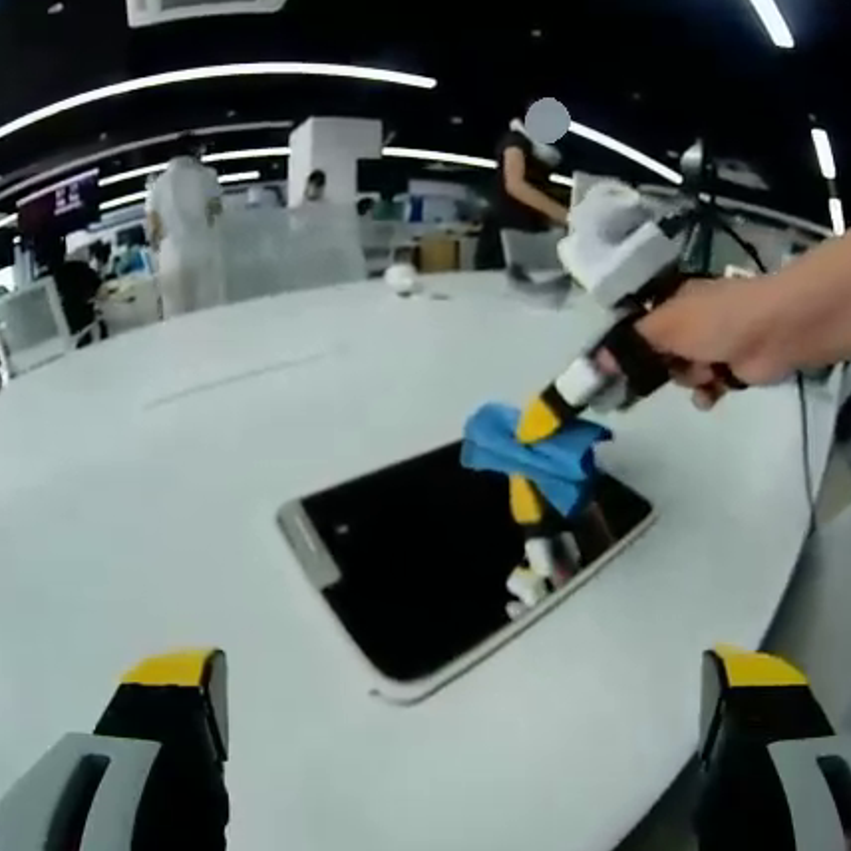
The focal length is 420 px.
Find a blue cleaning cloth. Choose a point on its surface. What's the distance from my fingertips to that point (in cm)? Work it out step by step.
Where the fingertips would meet: at (444, 630), depth ≈ 12.4 cm
Blue cleaning cloth: at (559, 464), depth ≈ 31.1 cm
Ahead = object depth - fingertip depth = 31.1 - 12.4 = 18.7 cm
Right of the fingertips ≈ 8.2 cm
Down from the fingertips ≈ -5.3 cm
Distance = √(ahead² + right² + down²) = √(18.7² + 8.2² + (-5.3)²) = 21.1 cm
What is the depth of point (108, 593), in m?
0.20
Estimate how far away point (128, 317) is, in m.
1.90
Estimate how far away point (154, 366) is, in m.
0.56
